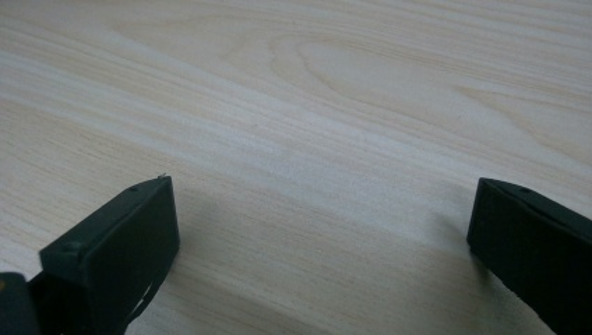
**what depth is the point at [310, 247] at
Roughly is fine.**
10 cm.

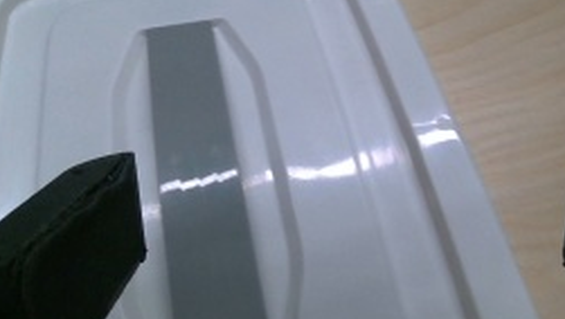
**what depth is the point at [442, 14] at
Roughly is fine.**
20 cm.

